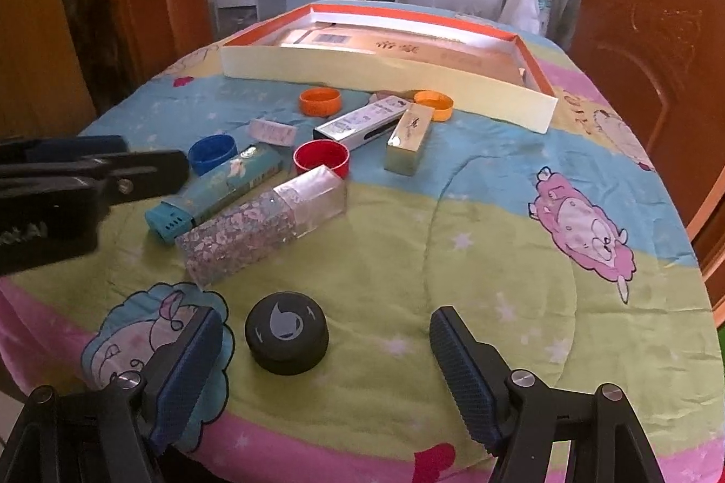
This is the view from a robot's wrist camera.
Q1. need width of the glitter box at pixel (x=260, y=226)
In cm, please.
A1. 2.5

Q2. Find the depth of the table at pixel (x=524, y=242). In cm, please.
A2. 14.9

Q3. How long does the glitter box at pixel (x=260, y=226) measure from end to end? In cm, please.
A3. 8.0

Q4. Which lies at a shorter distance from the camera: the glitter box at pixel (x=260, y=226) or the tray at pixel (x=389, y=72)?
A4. glitter box

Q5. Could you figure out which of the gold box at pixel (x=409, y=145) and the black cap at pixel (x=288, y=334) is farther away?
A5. gold box

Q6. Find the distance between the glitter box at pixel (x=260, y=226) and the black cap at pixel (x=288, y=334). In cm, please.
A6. 4.8

